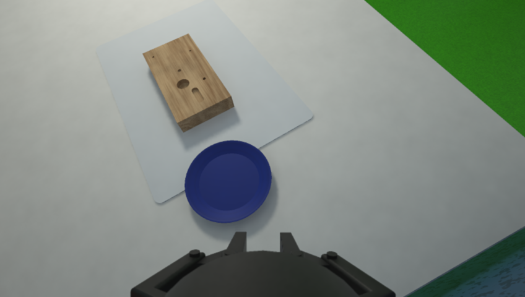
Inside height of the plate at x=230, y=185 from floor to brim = 1.0 centimeters
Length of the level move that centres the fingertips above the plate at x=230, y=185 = 15.3 centimeters
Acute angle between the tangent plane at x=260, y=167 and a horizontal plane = 27°
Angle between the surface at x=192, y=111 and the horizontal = 1°
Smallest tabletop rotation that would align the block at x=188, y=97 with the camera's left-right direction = 60°
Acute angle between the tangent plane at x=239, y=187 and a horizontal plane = 0°
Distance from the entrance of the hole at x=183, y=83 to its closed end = 1.0 centimeters
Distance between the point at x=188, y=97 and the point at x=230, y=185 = 18.7 centimeters
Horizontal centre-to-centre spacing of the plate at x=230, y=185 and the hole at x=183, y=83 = 21.2 centimeters
